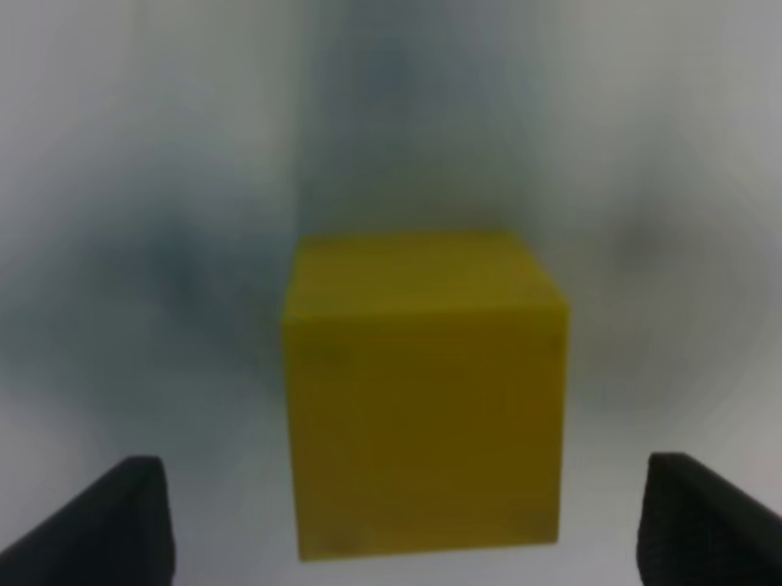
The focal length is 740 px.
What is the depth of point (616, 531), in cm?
17.7
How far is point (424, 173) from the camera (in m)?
0.148
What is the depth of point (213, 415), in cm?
16.2
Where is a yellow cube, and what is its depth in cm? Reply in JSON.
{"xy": [428, 338], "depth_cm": 11.3}
